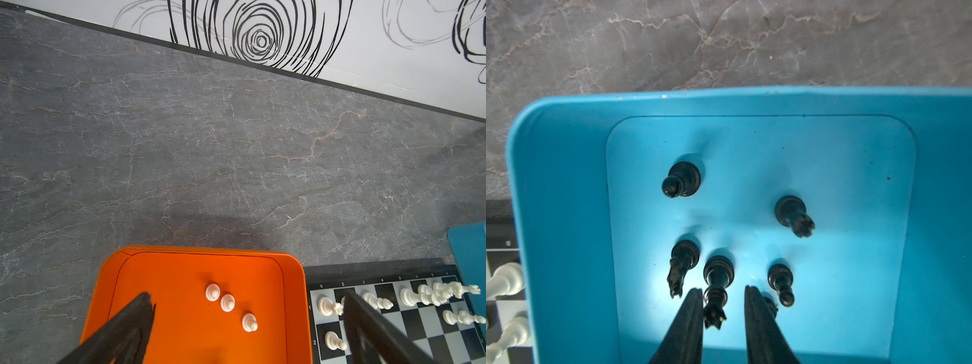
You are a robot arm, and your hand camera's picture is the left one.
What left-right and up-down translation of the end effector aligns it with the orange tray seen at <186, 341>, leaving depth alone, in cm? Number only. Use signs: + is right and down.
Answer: -6.1, 13.3
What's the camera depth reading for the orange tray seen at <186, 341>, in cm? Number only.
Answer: 20.3
